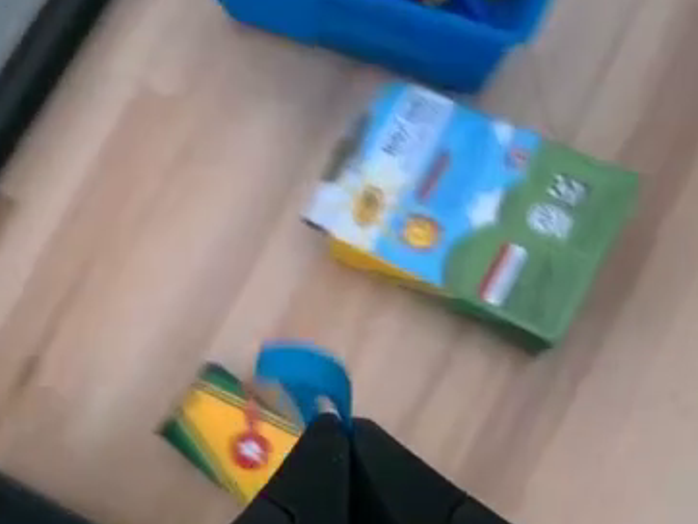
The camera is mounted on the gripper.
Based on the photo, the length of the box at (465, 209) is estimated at eleven centimetres.
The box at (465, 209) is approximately seven centimetres in width.
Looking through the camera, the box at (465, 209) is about twenty-four centimetres away.
